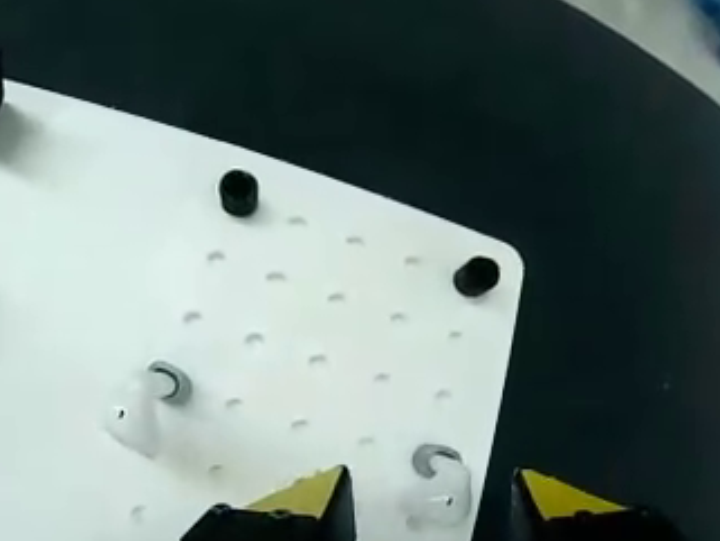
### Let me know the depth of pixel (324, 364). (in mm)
About 138 mm.

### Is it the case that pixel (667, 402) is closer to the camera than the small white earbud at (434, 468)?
No.

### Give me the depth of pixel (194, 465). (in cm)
12.2 cm, roughly.

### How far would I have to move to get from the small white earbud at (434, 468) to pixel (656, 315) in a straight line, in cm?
Just about 12.6 cm.

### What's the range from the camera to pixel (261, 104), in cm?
Approximately 17.1 cm.

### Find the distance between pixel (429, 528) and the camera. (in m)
The camera is 0.128 m from pixel (429, 528).

